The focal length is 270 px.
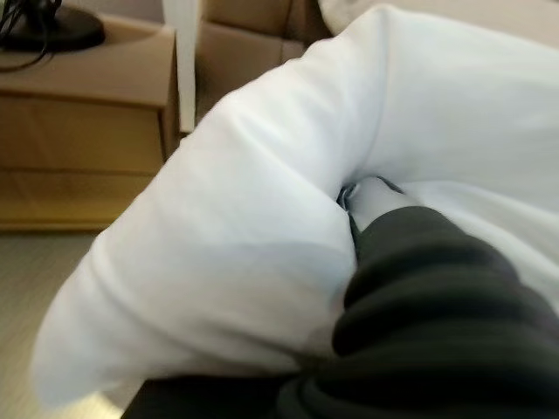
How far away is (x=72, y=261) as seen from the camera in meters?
0.59
